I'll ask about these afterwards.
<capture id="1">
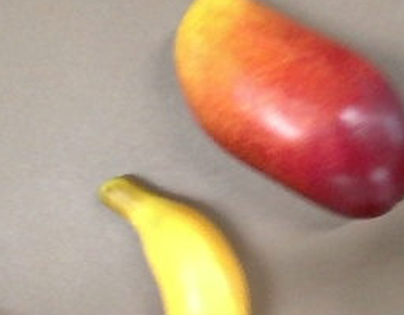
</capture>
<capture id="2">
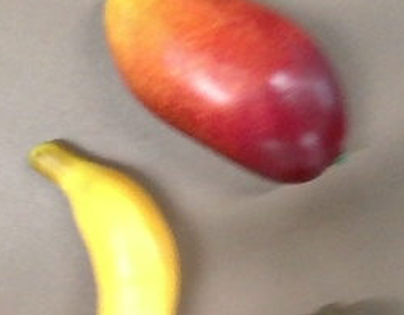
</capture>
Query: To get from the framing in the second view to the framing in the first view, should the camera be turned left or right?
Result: left
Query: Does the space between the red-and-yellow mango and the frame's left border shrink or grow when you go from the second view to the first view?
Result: grow
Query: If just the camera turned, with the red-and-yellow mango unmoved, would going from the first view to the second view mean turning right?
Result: yes
